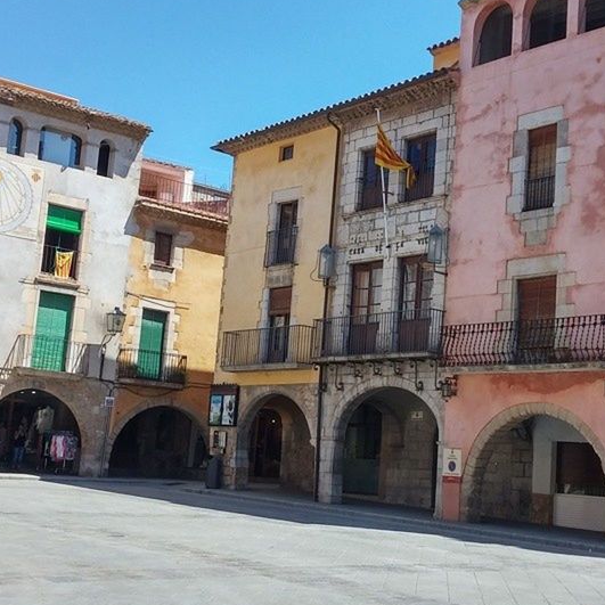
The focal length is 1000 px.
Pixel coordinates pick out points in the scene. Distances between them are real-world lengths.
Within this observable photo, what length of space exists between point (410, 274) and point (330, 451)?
182 inches

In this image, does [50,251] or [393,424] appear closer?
[393,424]

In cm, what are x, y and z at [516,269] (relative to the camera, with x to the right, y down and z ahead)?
(435, -67, 2045)

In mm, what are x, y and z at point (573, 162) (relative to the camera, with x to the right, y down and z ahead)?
(5361, -2771, 19880)

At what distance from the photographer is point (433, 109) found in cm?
2325

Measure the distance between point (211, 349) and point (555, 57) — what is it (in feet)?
55.0

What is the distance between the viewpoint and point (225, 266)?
28.3 meters

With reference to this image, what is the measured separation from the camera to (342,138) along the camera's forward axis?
25.5 meters

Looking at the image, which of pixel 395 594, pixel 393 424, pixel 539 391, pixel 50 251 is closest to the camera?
pixel 395 594

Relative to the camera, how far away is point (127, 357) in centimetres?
3121

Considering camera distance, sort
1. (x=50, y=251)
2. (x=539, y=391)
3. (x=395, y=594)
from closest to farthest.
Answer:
(x=395, y=594)
(x=539, y=391)
(x=50, y=251)

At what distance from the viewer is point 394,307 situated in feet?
75.2

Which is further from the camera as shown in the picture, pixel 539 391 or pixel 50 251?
pixel 50 251

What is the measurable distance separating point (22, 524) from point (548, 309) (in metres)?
11.0

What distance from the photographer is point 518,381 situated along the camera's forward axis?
1983 centimetres

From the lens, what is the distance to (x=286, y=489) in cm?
2820

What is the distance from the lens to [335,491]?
23611mm

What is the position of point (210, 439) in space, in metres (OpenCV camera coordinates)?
(-2.54, 3.77, 27.66)

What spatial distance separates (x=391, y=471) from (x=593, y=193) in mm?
9447

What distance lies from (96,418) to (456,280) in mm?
13678

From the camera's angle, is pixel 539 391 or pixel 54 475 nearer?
pixel 539 391

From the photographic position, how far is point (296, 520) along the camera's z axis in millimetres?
18597

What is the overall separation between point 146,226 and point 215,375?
6911mm
